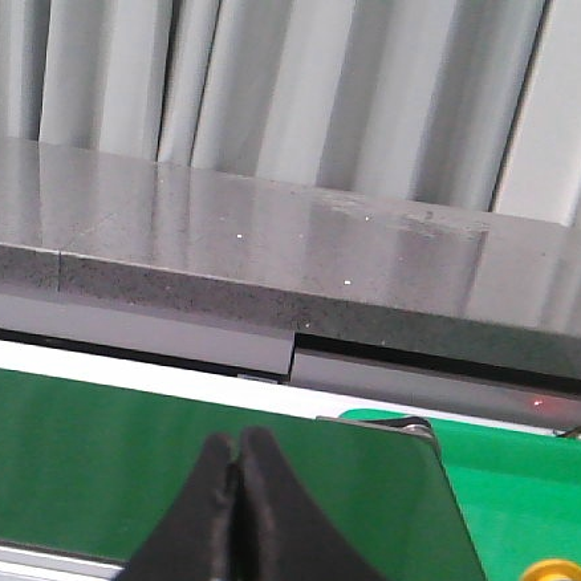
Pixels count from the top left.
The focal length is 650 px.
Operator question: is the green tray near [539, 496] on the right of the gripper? Yep
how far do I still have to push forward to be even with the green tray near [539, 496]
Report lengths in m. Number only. 0.311
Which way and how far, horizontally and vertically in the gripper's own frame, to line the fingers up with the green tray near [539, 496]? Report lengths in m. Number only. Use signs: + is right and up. (0.222, -0.235)
